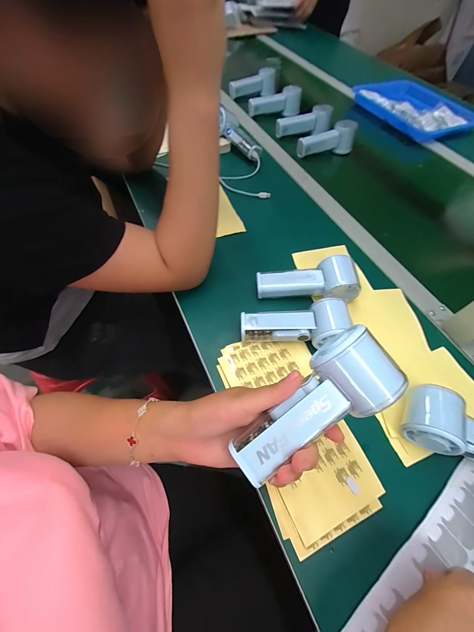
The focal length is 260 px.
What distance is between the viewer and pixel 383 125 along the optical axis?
0.78 meters

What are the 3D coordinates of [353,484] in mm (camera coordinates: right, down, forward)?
(126, 183, 284)

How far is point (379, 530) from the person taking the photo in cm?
27.0

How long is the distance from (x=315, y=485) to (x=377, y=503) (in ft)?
0.22

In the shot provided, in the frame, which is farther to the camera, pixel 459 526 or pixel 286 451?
pixel 459 526

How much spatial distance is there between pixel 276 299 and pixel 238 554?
1.251ft

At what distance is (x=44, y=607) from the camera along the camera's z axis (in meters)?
0.17

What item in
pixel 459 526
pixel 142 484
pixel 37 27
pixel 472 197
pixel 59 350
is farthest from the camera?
pixel 472 197

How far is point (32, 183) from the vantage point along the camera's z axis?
256 millimetres

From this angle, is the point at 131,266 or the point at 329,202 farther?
the point at 329,202

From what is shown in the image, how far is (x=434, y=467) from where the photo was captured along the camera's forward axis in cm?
30.2

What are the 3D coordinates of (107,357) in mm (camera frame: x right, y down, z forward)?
(-272, 86, 551)

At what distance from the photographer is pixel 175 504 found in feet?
1.44

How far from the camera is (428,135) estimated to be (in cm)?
71.5

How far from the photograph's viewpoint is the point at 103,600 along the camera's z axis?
189 millimetres

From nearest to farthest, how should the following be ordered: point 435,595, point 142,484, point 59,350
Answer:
point 435,595 < point 142,484 < point 59,350

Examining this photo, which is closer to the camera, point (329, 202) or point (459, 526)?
point (459, 526)

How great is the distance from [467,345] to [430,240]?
156.9 centimetres

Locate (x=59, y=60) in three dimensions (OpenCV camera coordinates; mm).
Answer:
(-200, -288, 295)

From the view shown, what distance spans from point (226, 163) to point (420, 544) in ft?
2.35

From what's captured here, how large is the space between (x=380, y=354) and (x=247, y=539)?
36.9cm

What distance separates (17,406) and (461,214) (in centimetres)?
193.9

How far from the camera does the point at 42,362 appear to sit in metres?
0.51
